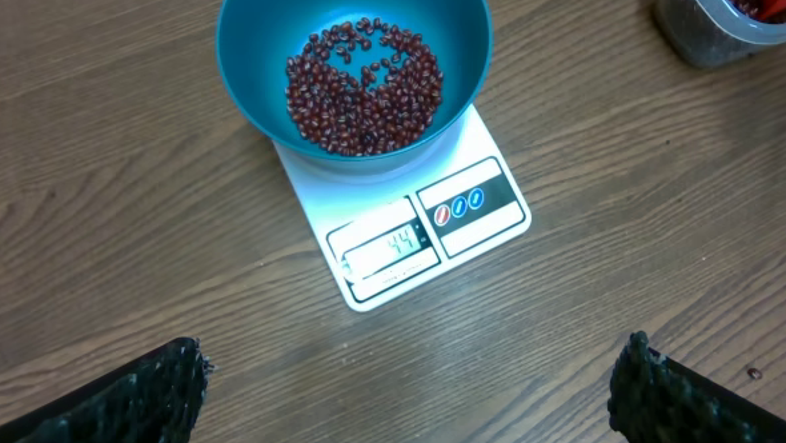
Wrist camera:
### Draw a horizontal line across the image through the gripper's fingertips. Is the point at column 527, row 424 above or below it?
below

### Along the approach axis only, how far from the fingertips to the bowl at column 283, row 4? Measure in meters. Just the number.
0.262

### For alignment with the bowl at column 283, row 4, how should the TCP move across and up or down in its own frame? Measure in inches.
left by 3.7, up by 2.7

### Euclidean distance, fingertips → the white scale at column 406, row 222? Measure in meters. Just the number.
0.225

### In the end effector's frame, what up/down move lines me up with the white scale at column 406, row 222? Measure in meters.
down by 0.075

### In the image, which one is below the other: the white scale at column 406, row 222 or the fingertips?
the fingertips

